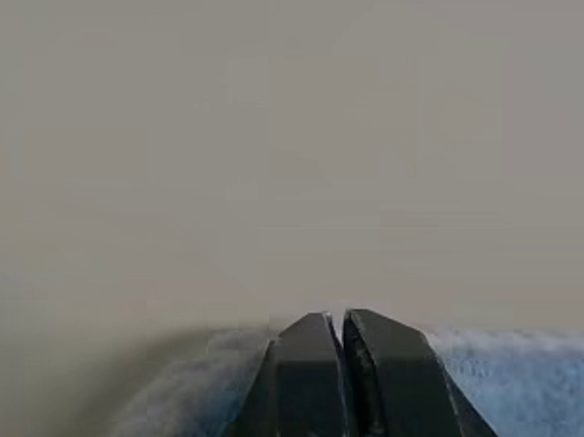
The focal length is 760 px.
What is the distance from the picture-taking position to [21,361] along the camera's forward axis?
0.10m

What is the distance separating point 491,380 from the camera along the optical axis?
0.358 ft

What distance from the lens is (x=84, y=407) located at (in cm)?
9.5

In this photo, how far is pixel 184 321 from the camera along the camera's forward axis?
11.2cm

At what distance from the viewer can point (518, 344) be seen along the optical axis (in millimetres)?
115

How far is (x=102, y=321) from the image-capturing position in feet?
0.35

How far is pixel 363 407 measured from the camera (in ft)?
0.24

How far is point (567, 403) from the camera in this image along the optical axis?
0.11 metres
